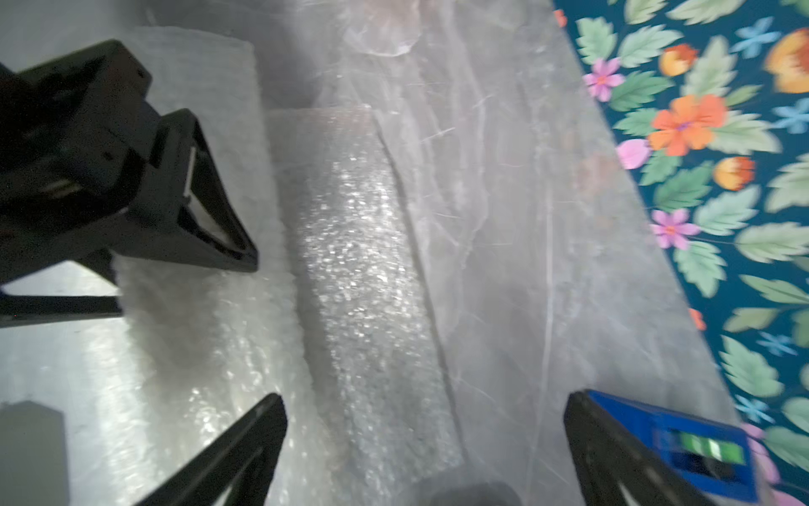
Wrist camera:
- the bubble wrap at (372, 350) ahead of fingertips along the gripper's pointing direction: 10.9 cm
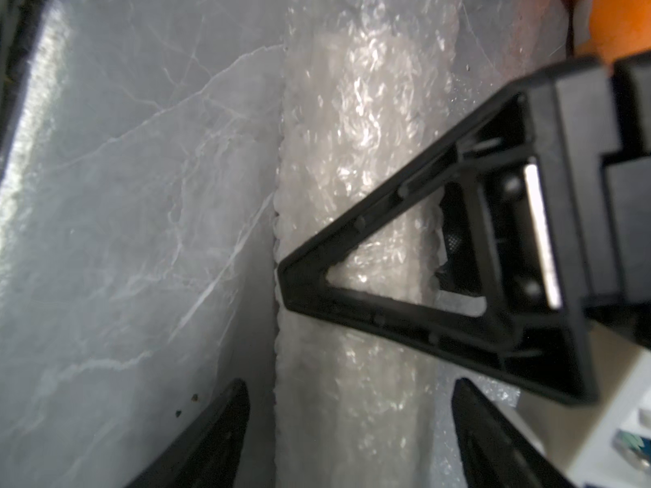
- the bubble wrap at (369, 53) ahead of fingertips along the gripper's pointing direction: 4.4 cm
